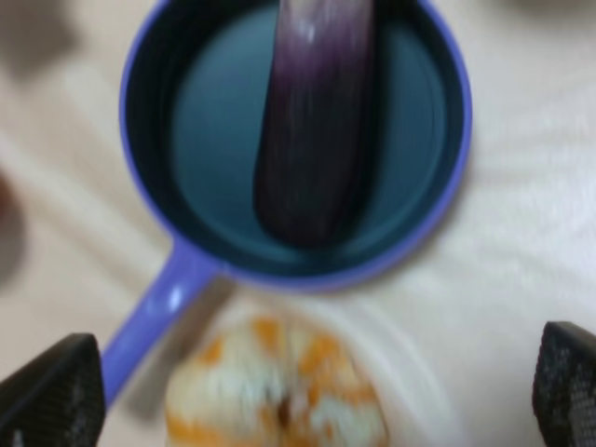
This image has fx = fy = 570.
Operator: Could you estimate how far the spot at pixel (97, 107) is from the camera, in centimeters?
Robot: 27.6 cm
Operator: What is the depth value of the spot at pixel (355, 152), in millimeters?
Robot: 230 mm
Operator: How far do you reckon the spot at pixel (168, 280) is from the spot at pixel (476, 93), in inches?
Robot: 6.6 in
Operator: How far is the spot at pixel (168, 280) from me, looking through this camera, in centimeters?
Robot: 26.5 cm
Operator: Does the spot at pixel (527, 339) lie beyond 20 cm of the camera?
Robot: yes
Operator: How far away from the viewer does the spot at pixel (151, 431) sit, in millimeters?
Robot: 311 mm
